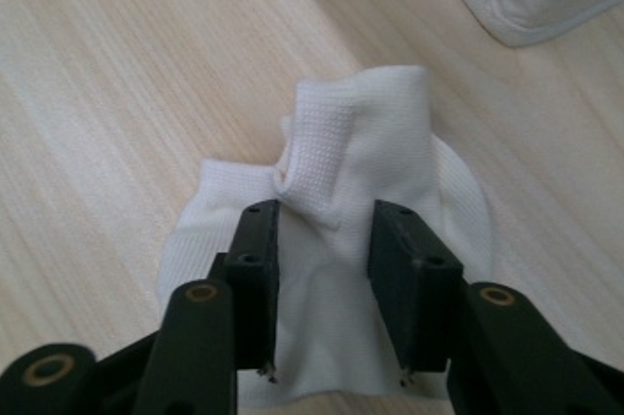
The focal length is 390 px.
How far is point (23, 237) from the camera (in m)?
0.120
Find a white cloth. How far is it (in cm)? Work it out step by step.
Position in the image: (365, 154)
Edges: (313, 82), (332, 389)
Size in the image = √((332 - 313)² + (389 - 82)²) = 308 px
Actual size ≈ 8.5 cm
Depth = focal length · actual size / size in the image = 390 · 8.5 / 308 = 10.8 cm
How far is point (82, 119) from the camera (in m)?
0.123
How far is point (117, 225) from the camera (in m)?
0.119
